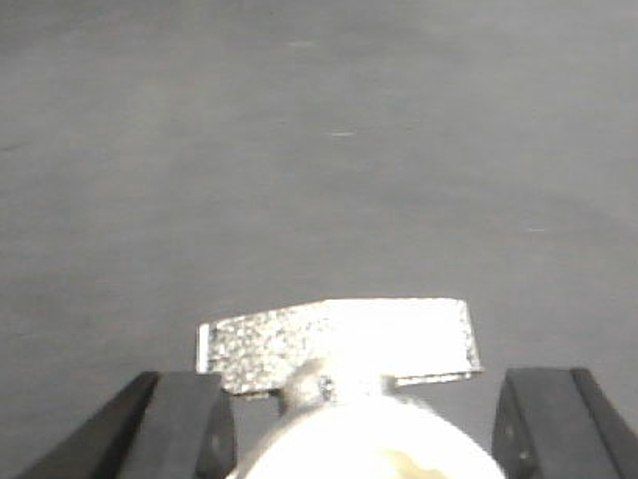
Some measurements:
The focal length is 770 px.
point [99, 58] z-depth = 68.4 cm.
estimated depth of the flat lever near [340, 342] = 14.7 cm.
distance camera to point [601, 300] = 53.3 cm.
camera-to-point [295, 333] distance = 15.0 cm.
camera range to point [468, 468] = 10.4 cm.
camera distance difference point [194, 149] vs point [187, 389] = 50.3 cm.
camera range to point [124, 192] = 59.1 cm.
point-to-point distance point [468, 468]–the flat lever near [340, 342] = 4.8 cm.
